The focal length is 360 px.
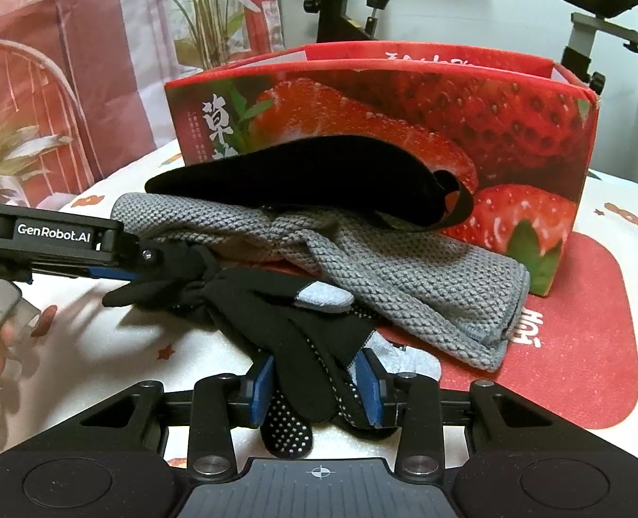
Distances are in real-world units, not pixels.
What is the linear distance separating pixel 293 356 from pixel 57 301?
23.3 centimetres

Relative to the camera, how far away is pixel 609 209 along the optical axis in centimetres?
25.7

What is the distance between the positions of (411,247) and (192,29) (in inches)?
23.30

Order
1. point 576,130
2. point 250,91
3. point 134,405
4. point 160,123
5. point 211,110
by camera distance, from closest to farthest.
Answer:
1. point 134,405
2. point 576,130
3. point 250,91
4. point 211,110
5. point 160,123

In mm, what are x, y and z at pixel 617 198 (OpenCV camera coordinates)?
(318, -69, 272)

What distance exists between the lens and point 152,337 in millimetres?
200

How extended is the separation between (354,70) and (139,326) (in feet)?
0.665

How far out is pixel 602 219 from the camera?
0.246 metres

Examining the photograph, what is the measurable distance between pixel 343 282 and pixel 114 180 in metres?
0.431

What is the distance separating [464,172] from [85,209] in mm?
435

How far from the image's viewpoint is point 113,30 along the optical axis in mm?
387

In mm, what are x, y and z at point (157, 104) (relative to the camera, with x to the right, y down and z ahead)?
(-271, -263, 511)

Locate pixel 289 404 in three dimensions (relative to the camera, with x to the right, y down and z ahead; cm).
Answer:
(-1.2, 6.1, 13.9)

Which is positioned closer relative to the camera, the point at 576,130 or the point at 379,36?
the point at 576,130

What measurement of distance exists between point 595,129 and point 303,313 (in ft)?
0.563

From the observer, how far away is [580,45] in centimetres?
46.9

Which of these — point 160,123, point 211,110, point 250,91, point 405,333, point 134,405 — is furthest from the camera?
point 160,123

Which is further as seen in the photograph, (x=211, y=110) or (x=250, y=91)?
(x=211, y=110)

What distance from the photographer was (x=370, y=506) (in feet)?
0.160

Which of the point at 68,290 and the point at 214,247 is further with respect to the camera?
the point at 68,290

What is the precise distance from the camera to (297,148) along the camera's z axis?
175 millimetres

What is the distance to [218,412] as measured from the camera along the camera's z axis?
79mm

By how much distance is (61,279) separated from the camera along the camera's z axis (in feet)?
0.873
